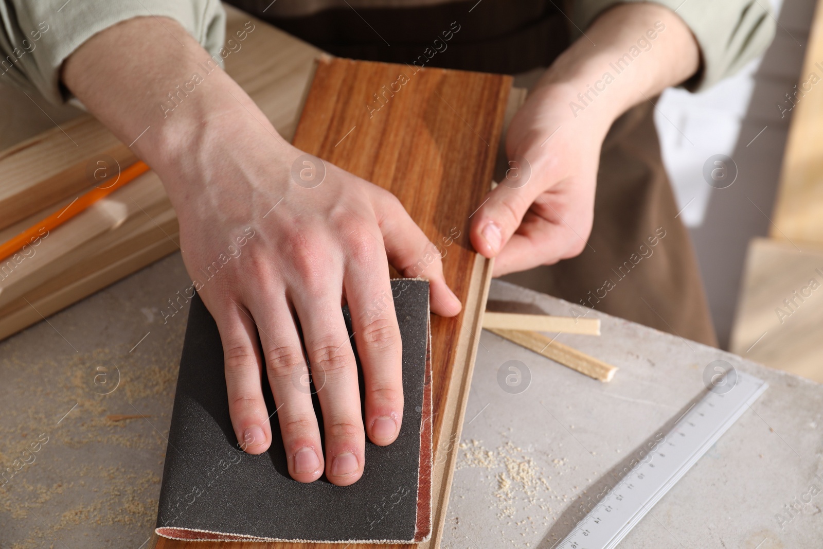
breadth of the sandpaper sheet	0.117 m
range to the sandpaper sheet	0.324 m
